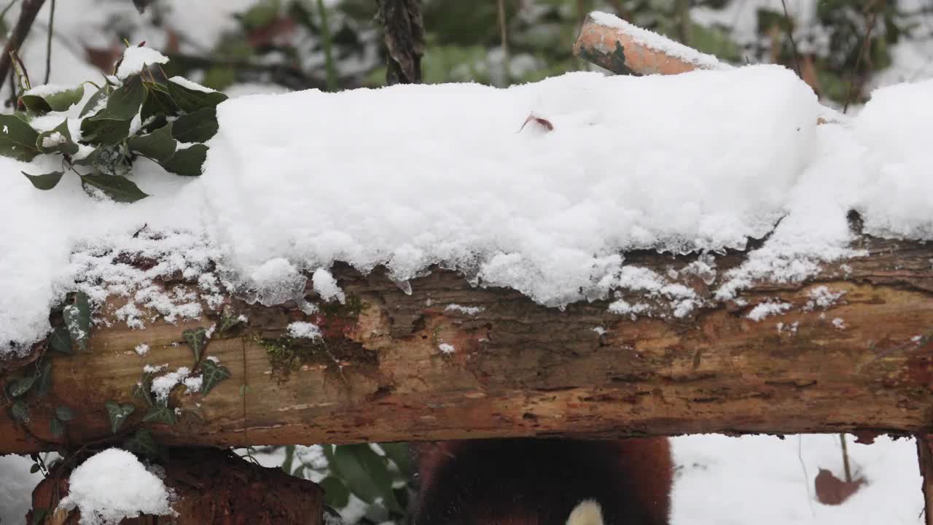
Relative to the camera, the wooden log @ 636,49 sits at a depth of 1.433 m.
